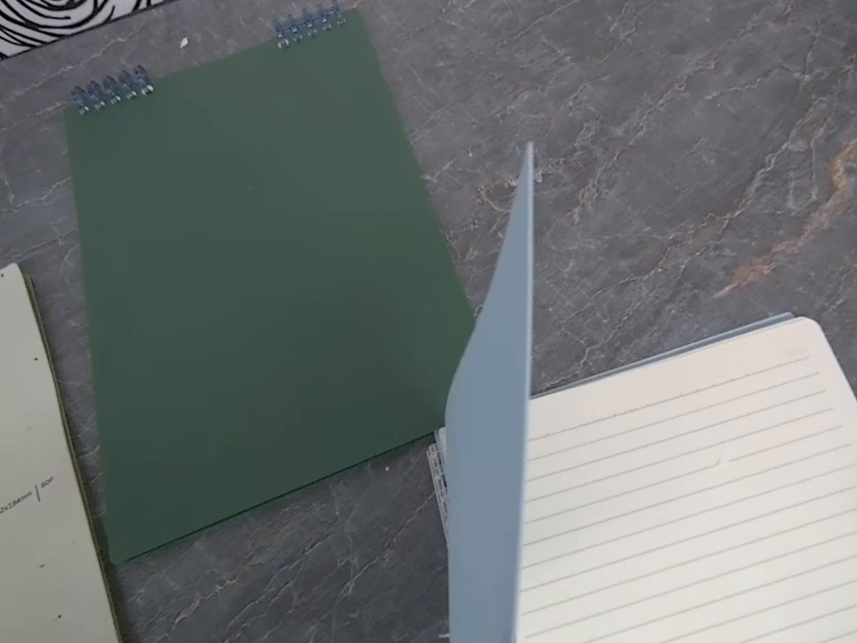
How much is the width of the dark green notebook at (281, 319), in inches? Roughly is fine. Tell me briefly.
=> Edge to edge, the dark green notebook at (281, 319) spans 7in.
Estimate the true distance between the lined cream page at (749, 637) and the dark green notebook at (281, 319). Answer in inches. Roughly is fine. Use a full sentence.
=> Measured point to point, the lined cream page at (749, 637) and the dark green notebook at (281, 319) are 10in apart.
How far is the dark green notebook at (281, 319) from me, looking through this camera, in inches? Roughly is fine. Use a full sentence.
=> Looking through the camera, the dark green notebook at (281, 319) is about 12in away.
